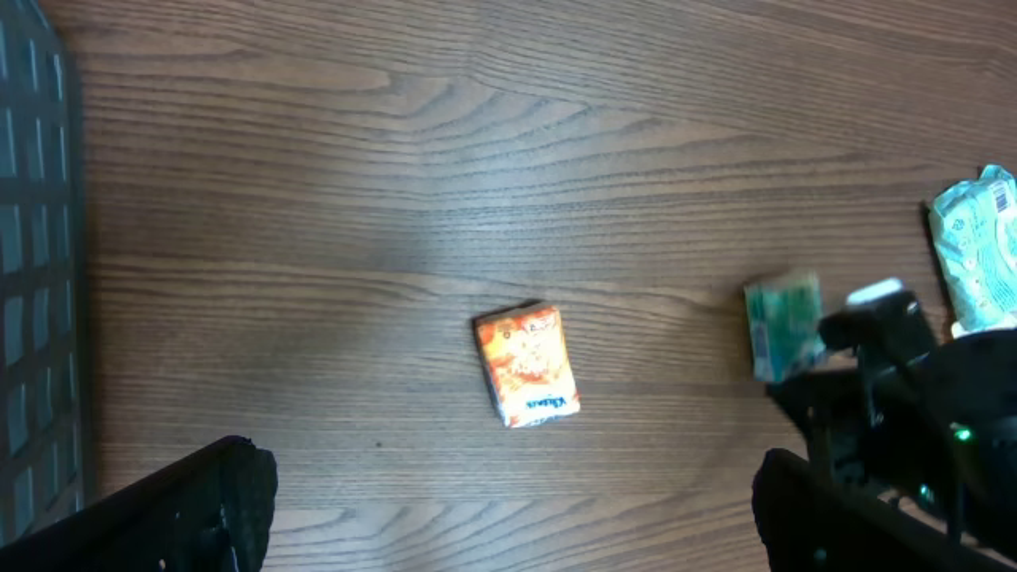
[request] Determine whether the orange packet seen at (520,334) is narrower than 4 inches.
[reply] Yes
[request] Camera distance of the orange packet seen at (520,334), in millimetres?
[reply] Somewhere near 325 millimetres.
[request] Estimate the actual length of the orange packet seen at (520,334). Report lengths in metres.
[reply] Maybe 0.078 metres.
